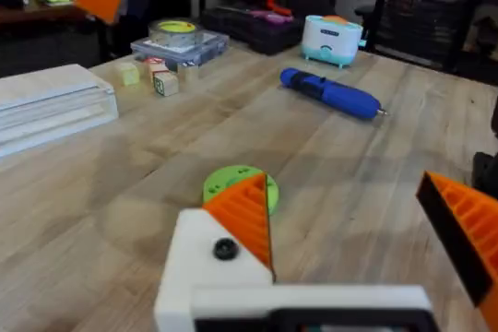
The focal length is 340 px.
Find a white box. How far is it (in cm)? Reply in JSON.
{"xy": [37, 105], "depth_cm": 45.0}
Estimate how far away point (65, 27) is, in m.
3.23
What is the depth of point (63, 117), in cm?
47.6
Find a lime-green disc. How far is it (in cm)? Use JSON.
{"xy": [224, 177], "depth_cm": 40.7}
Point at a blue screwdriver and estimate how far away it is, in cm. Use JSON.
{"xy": [331, 92], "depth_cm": 61.1}
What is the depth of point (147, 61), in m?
0.63
